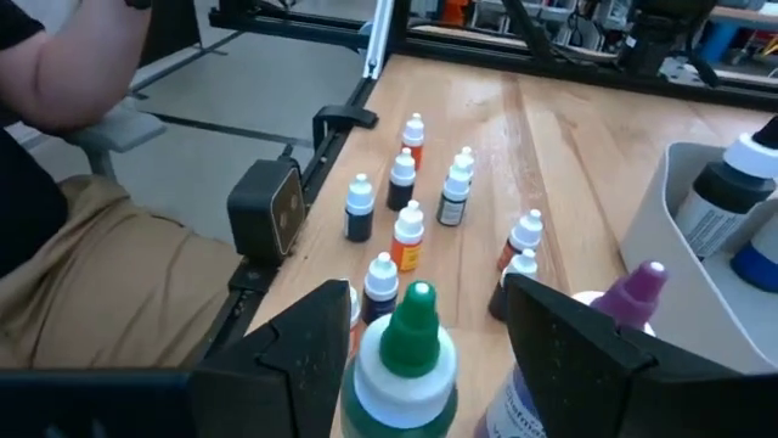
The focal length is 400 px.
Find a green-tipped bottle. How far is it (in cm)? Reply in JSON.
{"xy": [398, 391], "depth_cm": 9.5}
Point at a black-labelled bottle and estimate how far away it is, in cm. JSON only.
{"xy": [404, 169], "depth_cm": 27.8}
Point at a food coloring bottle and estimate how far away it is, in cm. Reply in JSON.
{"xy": [409, 225], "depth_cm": 23.3}
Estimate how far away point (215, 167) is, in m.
1.70
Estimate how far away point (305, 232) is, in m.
0.27
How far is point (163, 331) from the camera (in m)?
0.48
